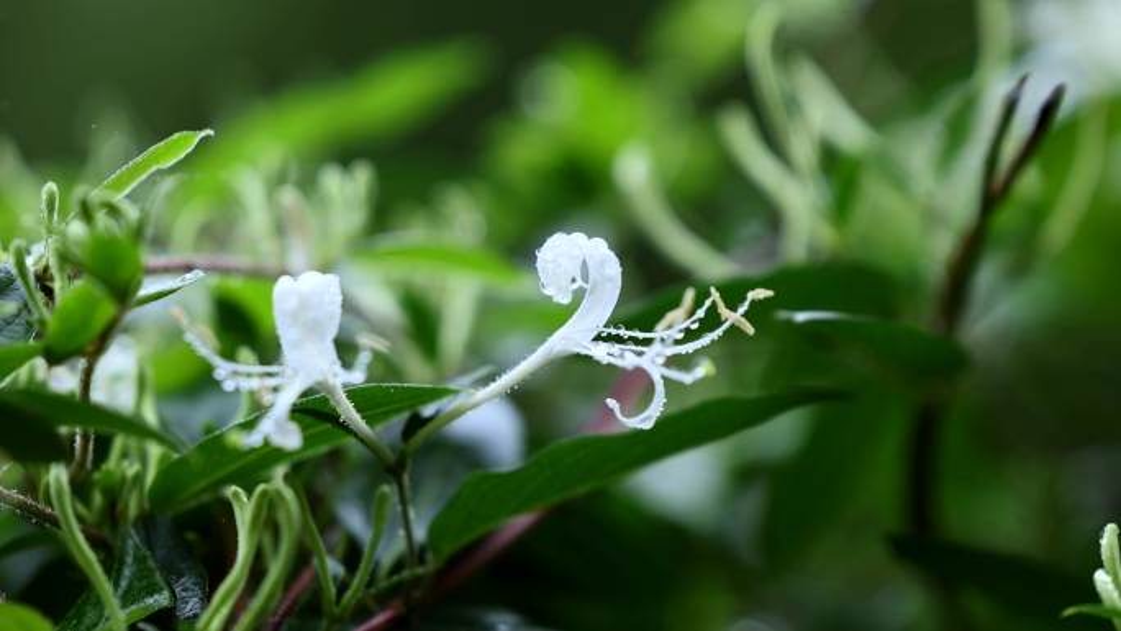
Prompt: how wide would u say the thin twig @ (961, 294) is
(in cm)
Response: 0.3 centimeters

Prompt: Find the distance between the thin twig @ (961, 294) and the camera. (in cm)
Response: 28.1 centimeters

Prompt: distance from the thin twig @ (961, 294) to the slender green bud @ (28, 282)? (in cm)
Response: 14.0 centimeters

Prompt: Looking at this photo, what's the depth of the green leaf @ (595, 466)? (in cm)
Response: 22.7 centimeters

